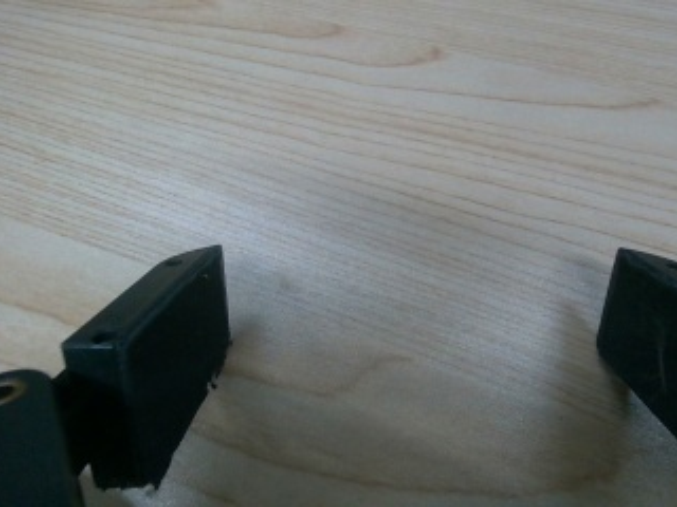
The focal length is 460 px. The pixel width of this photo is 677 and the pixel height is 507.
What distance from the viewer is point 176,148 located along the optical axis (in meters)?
0.13

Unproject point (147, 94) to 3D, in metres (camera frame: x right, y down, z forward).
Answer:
(-0.055, -0.046, 0.136)

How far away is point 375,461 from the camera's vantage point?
0.09m

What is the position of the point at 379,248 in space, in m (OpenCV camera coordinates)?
(0.010, -0.001, 0.110)

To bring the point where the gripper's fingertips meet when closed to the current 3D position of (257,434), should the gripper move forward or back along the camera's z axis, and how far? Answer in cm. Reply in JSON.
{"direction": "back", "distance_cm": 1.8}

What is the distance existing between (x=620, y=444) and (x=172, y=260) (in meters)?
0.10

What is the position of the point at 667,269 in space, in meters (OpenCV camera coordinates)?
(0.056, 0.003, 0.075)

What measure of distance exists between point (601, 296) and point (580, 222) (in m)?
0.02

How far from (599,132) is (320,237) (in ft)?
0.27

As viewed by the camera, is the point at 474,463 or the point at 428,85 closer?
the point at 474,463

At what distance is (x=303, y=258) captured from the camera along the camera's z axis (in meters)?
0.11

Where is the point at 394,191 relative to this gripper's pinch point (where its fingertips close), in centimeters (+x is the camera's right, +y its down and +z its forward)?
(-0.2, -2.2, 0.5)

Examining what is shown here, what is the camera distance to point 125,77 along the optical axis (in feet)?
0.46

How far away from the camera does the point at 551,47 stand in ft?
0.45

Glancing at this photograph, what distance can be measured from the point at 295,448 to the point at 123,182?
3.18 inches

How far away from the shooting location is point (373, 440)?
91mm

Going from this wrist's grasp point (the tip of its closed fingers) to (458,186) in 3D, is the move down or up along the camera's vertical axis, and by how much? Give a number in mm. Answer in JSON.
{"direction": "up", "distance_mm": 23}

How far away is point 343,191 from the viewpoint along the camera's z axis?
117mm

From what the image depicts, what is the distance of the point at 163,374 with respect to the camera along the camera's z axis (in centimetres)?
7.1

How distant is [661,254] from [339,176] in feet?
0.27

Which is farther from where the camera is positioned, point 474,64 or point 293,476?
point 474,64

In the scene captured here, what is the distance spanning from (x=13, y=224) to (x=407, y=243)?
0.323ft

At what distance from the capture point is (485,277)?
10.5 cm

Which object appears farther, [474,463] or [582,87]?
[582,87]

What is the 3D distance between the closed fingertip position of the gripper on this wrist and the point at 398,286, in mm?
7
